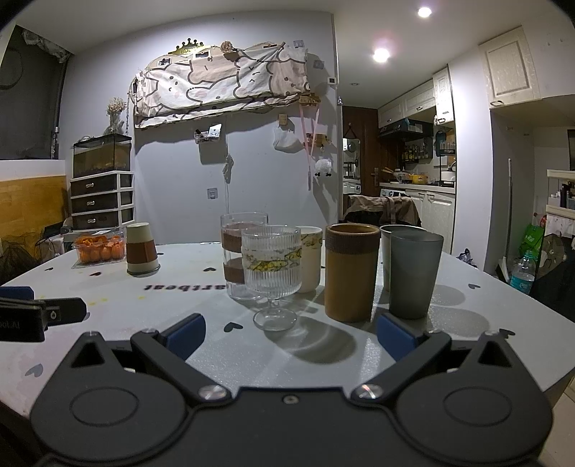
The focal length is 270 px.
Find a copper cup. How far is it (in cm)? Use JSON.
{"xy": [352, 245], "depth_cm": 31.2}
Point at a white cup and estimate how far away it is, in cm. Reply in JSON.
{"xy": [312, 235], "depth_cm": 40.4}
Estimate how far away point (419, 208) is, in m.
2.394
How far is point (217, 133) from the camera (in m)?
1.225
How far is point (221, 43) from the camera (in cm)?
111.8
